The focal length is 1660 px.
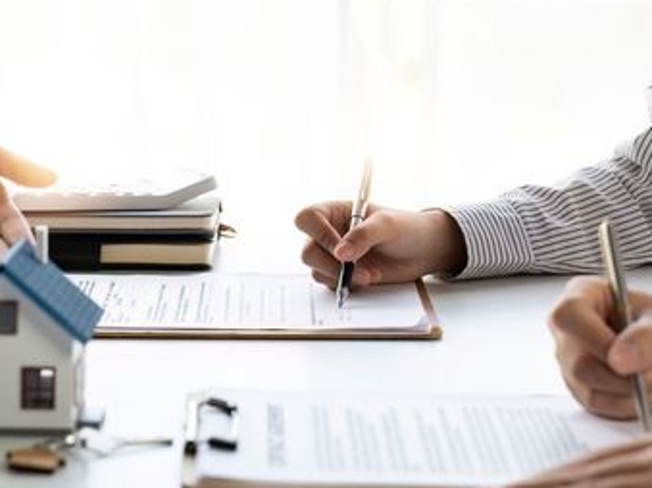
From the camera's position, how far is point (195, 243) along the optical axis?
168 centimetres

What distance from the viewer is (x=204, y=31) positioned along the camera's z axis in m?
3.10

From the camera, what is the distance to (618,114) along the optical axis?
3.19 metres

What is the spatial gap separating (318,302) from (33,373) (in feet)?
1.49

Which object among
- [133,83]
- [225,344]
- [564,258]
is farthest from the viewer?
[133,83]

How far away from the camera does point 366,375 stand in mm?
1334

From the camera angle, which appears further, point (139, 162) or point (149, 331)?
point (139, 162)

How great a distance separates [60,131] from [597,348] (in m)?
2.10

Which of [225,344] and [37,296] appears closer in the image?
[37,296]

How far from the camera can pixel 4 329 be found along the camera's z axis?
1.14 meters

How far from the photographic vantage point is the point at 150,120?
3.14 m

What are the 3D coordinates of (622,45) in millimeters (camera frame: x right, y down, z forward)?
(560, -377, 3157)

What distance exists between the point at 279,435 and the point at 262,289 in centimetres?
46

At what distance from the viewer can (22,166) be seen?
151 centimetres

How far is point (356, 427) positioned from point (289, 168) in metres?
2.04

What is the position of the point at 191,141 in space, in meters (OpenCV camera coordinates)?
(-0.26, -0.20, 3.14)

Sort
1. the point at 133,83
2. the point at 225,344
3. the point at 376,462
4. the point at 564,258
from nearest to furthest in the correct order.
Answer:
the point at 376,462, the point at 225,344, the point at 564,258, the point at 133,83

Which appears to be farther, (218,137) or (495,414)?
(218,137)

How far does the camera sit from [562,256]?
5.57 feet

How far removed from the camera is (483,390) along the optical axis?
1.30 metres

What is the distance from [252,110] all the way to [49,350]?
2.05 meters

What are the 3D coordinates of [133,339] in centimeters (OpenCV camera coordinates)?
(-17, 8, 143)

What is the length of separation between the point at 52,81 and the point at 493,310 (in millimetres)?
1754
